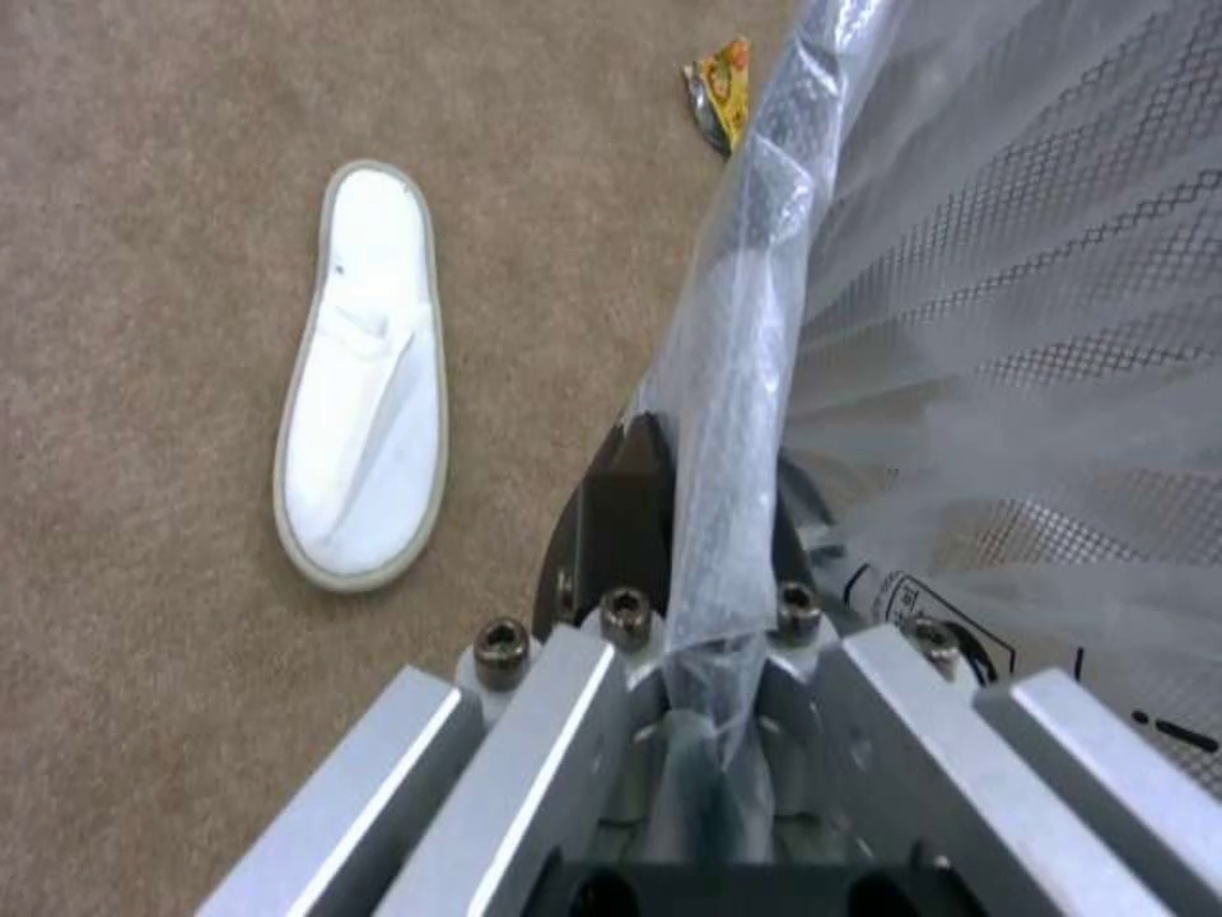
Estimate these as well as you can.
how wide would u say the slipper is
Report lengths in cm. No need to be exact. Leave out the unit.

10

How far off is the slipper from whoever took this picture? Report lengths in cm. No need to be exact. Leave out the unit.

41

